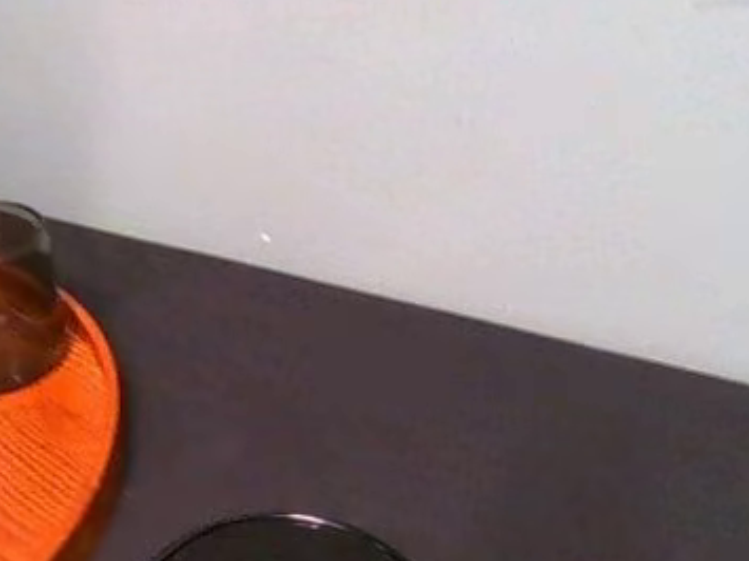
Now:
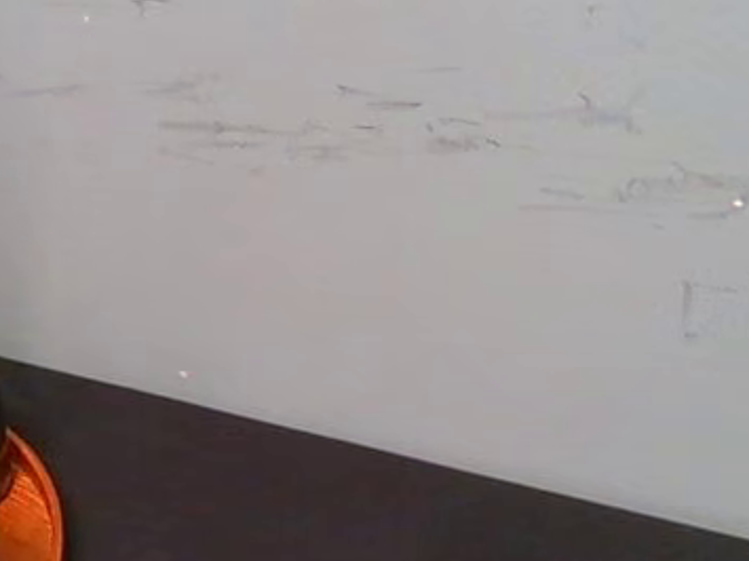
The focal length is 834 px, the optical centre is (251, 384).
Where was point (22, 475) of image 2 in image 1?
[77, 342]
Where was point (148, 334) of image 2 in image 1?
[225, 190]
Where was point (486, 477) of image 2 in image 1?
[623, 359]
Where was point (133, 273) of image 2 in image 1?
[208, 116]
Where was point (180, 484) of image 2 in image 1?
[257, 357]
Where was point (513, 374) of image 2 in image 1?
[669, 230]
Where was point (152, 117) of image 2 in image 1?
out of view
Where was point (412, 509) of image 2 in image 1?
[532, 392]
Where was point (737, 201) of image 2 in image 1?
out of view
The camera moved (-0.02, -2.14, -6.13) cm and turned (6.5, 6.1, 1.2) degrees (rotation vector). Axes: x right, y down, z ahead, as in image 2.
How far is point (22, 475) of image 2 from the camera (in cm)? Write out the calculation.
Match in image 1: (77, 342)
Lens distortion: small
Without the rotation = (77, 342) rotated by (-6.5, -6.1, -1.2) degrees = (-18, 442)
Shift in x = -18 − 22 = -40 px
Pixels from centre = -18 − 251 = -269 px
Depth = (focal length × move right − pixels from centre × move ahead) ÷ shift = (834 × (-0.02) − (-269) × (-6.13)) ÷ (-40) = (-16.68 − 1648.97) ÷ (-40) = -1665.65 ÷ (-40) = 41.6 cm
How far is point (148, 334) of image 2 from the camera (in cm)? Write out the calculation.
Match in image 1: (225, 190)
Lens distortion: small
Without the rotation = (225, 190) rotated by (-6.5, -6.1, -1.2) degrees = (134, 288)
Shift in y = 288 − 334 = -46 px
Pixels from centre = 288 − 384 = -96 px
Depth = (focal length × move down − pixels from centre × move ahead) ÷ shift = (834 × (-2.14) − (-96) × (-6.13)) ÷ (-46) = (-1784.76 − 588.48) ÷ (-46) = -2373.24 ÷ (-46) = 51.6 cm
